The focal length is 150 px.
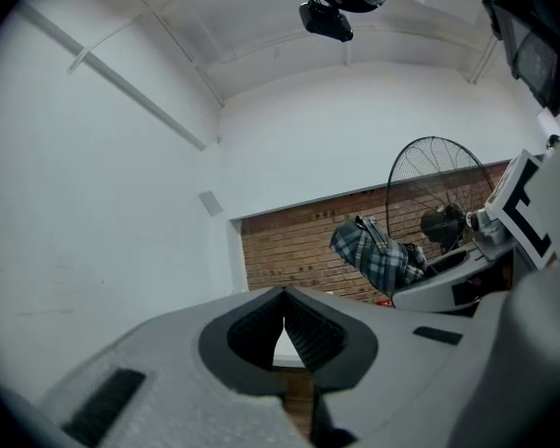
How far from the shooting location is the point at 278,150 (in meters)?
1.224

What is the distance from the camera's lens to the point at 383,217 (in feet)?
3.476

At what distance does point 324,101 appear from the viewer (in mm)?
1179

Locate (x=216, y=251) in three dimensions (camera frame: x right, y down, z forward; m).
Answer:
(-0.544, 0.239, 1.199)

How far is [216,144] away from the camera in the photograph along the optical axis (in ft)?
4.027

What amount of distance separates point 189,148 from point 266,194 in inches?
31.93

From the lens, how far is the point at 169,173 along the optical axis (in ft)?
2.863

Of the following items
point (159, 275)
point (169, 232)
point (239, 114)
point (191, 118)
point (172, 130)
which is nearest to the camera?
point (159, 275)

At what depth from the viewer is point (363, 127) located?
1049mm

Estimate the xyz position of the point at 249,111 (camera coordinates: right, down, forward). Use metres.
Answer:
(-0.349, -1.281, 1.397)

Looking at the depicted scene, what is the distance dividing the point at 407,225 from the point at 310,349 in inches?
54.40

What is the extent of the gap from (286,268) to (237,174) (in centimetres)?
95.7

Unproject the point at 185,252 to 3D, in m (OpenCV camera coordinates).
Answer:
(-0.653, 0.204, 0.921)

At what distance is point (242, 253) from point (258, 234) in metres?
0.237

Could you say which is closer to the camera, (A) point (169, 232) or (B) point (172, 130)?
(A) point (169, 232)

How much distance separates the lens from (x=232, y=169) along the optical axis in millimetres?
1321

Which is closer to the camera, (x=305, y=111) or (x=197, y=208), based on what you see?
(x=197, y=208)

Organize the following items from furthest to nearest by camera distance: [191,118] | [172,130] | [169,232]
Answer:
[191,118] → [172,130] → [169,232]

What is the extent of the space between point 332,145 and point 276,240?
955 mm

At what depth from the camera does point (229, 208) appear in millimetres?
1275

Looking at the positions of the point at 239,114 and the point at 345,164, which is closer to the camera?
the point at 345,164

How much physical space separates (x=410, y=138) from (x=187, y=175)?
1953mm

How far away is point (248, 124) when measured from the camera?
1362 mm
